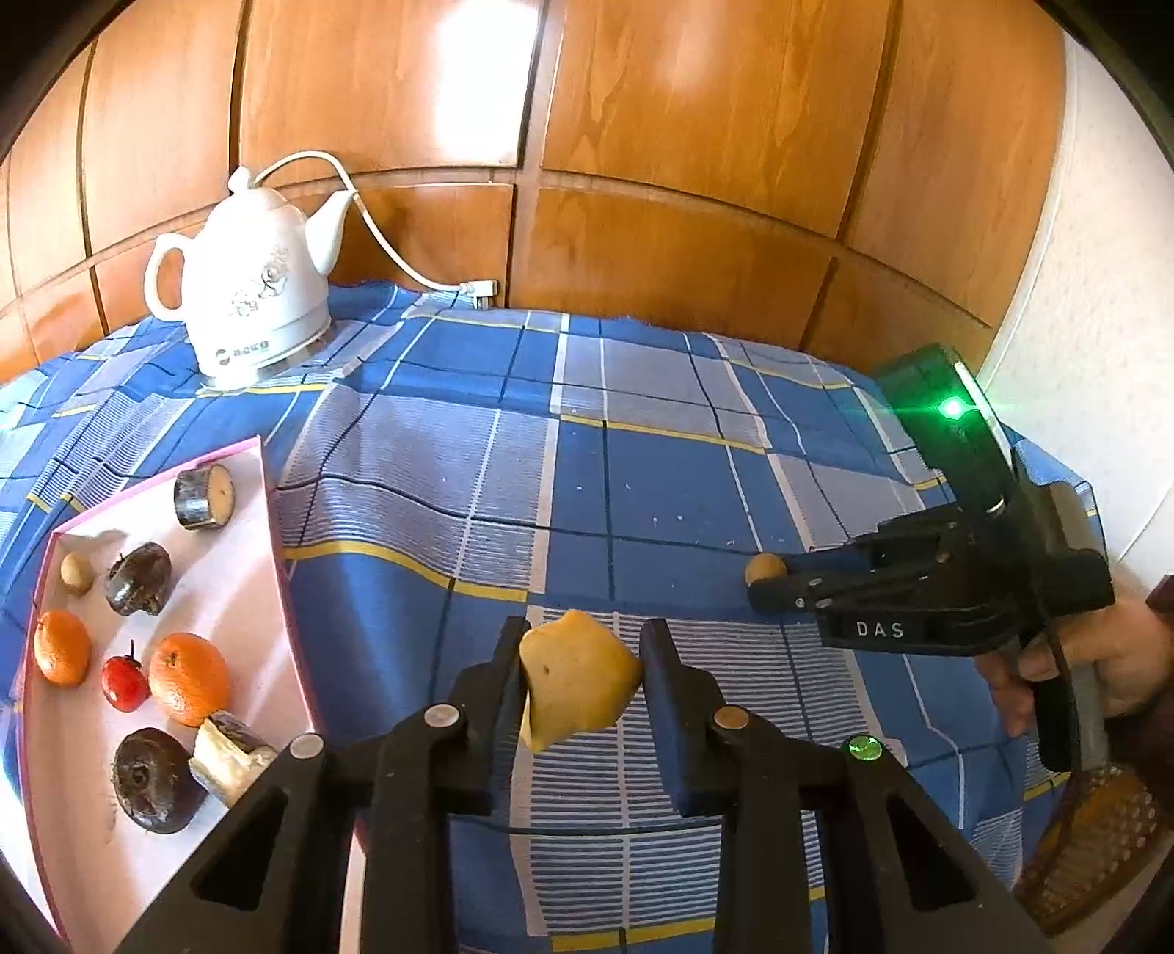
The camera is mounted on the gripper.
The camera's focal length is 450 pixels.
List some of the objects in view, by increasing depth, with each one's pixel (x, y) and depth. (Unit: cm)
beige vegetable chunk: [581, 677], 10.1 cm
white kettle: [254, 284], 25.9 cm

